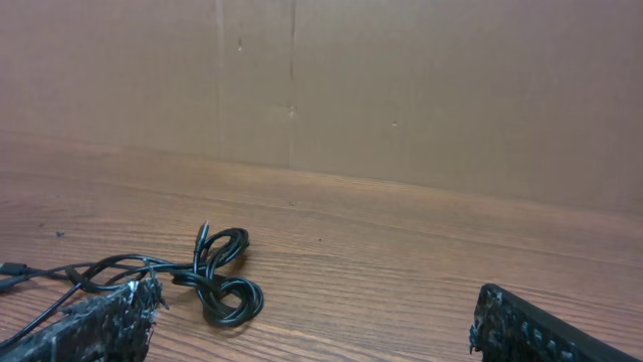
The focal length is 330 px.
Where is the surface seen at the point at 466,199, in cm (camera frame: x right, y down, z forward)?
(26.2, 3.6, 57.5)

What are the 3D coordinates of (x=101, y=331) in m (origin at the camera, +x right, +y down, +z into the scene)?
(-0.048, 0.033, 0.071)

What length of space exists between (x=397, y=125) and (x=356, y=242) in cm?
25.2

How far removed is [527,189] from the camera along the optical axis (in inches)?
23.03

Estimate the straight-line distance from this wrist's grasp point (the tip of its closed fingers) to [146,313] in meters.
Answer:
0.048

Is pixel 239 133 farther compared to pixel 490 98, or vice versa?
pixel 239 133

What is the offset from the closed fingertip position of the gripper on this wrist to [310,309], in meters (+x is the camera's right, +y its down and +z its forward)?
(-0.008, 0.097, 0.237)

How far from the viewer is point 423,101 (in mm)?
563

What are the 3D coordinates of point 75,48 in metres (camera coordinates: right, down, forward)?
(-0.490, -0.264, 0.651)

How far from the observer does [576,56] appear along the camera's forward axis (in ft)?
1.633

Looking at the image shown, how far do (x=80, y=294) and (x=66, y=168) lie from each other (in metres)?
0.377

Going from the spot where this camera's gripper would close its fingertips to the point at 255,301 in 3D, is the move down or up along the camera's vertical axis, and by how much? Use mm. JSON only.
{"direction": "down", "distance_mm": 86}

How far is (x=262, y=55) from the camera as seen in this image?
1.925 feet

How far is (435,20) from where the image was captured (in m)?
0.516

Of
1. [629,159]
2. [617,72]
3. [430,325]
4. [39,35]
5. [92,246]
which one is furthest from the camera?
[39,35]

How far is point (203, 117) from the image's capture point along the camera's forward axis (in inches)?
25.75

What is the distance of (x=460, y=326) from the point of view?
0.322 meters

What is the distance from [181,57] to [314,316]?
53.7 centimetres

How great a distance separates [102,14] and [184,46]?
6.78 inches

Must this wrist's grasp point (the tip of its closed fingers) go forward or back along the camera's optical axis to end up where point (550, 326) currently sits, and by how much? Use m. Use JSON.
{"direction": "back", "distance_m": 0.027}

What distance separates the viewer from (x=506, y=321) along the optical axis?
0.081m

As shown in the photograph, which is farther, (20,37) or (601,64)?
(20,37)

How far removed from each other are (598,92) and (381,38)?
1.155 ft

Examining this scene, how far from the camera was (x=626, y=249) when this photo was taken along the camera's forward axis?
461 mm

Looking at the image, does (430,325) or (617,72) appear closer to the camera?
(430,325)

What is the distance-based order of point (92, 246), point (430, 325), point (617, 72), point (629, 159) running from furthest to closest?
1. point (629, 159)
2. point (617, 72)
3. point (92, 246)
4. point (430, 325)

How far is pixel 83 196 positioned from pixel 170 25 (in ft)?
1.109
